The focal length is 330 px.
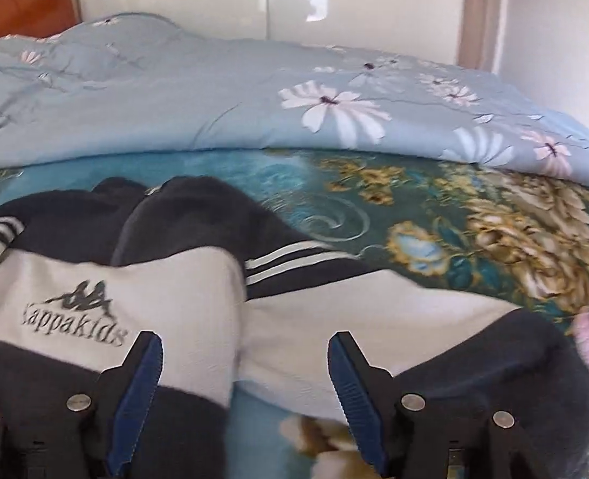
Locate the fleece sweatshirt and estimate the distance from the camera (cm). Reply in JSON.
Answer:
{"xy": [185, 308], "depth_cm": 23.0}

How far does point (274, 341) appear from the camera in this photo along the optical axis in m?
0.230

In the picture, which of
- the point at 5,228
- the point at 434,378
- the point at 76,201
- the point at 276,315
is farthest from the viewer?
the point at 76,201

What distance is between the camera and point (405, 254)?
349mm

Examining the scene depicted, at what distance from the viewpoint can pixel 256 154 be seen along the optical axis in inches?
20.11

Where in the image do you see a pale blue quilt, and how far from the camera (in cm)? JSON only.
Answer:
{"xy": [223, 98], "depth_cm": 56.3}

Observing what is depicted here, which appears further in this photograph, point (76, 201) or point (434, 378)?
point (76, 201)

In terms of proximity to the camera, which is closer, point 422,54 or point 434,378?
point 434,378

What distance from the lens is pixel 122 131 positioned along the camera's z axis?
500 mm

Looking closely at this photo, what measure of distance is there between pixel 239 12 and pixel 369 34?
0.677 metres

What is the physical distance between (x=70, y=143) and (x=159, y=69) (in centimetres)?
49.2

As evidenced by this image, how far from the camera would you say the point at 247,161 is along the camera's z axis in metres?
0.492

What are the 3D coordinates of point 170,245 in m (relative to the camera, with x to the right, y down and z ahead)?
(-0.116, 0.005, 0.296)

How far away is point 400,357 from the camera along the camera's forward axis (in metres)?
0.207

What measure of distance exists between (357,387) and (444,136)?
1.733 feet

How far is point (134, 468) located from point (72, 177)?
49.6 cm

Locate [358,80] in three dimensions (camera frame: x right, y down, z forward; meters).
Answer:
(0.162, -0.371, 0.706)

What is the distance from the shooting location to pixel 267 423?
205 mm

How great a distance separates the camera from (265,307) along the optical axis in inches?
10.14
